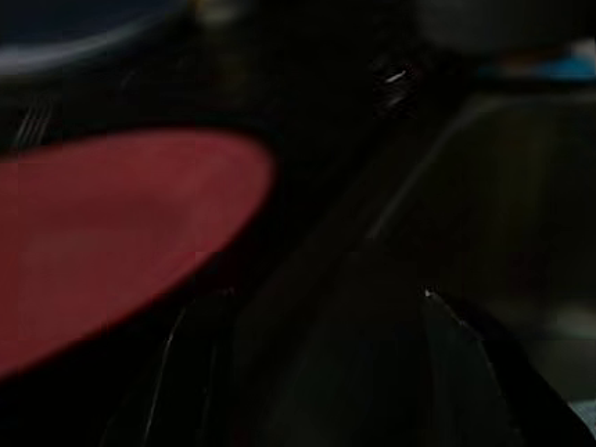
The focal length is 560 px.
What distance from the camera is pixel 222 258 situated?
188mm

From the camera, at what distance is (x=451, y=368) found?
0.095 metres

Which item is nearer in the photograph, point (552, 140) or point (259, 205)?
point (259, 205)

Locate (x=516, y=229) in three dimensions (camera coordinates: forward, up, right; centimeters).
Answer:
(36.5, -0.3, 14.0)

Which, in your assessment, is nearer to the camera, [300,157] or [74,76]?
[300,157]

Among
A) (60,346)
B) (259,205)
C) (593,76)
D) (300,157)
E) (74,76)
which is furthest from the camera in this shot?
(74,76)

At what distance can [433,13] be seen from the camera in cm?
36.0

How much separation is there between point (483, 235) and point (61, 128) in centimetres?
28.3

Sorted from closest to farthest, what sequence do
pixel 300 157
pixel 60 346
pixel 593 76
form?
pixel 60 346 < pixel 300 157 < pixel 593 76

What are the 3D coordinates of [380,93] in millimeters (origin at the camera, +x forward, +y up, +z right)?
(320, 75, 47)

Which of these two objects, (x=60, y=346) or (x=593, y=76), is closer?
(x=60, y=346)

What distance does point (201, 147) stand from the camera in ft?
0.854

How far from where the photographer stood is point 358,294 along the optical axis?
25.5 cm

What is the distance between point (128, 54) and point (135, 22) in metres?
0.029

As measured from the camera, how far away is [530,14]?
0.326 meters

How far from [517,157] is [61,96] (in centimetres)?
33.6

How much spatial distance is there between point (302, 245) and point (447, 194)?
0.134 meters

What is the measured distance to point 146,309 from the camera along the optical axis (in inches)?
5.52

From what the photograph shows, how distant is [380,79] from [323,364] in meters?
0.183

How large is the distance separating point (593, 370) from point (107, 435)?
389 mm

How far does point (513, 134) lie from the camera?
1.143 feet

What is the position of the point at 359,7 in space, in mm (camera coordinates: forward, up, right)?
(480, 186, 53)

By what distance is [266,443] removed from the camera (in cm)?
19.9
